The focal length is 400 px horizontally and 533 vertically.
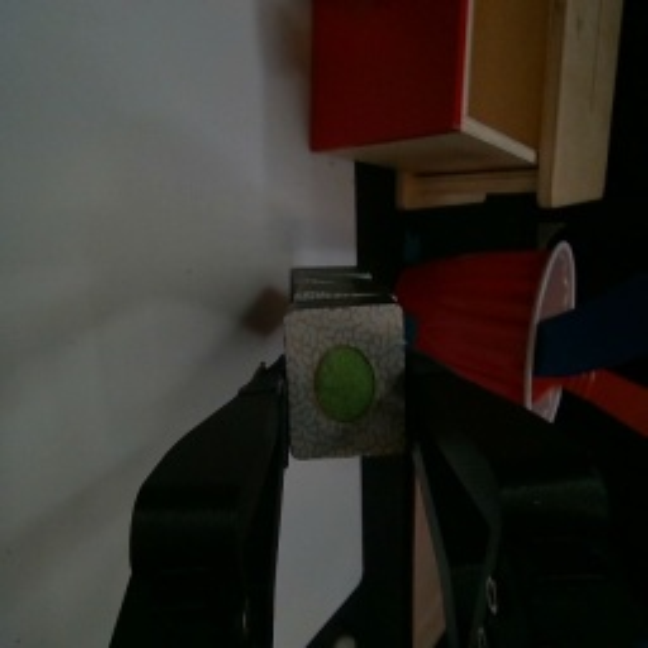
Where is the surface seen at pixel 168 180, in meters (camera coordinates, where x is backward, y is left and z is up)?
(-0.172, 0.069, 0.047)

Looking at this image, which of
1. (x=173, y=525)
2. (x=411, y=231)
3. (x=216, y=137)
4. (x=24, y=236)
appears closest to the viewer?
(x=173, y=525)

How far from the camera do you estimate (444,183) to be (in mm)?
285

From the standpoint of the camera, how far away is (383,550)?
34.6 centimetres

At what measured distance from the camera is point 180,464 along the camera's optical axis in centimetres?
7.9

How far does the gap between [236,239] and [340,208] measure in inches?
3.18

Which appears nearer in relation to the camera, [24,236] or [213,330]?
[24,236]

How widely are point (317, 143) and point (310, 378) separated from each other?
0.140 m

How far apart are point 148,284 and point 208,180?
0.046 meters

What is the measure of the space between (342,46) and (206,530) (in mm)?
198

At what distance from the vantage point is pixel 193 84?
0.176 meters

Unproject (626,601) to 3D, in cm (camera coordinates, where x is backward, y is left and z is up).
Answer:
(-6.4, -4.9, -3.4)

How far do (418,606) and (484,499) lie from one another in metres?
0.379

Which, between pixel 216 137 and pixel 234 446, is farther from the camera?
pixel 216 137

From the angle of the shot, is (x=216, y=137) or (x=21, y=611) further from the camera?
(x=216, y=137)

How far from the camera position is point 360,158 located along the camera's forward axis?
0.245 meters

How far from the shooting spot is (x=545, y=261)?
255mm

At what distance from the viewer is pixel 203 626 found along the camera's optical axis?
64 millimetres

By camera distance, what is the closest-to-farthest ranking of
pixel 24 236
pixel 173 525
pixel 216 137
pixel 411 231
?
pixel 173 525, pixel 24 236, pixel 216 137, pixel 411 231

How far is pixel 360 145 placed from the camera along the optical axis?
8.18 inches

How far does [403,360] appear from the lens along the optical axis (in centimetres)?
12.3

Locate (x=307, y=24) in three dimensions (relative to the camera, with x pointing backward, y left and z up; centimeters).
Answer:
(-22.2, 1.1, 12.7)

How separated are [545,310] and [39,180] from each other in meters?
0.314
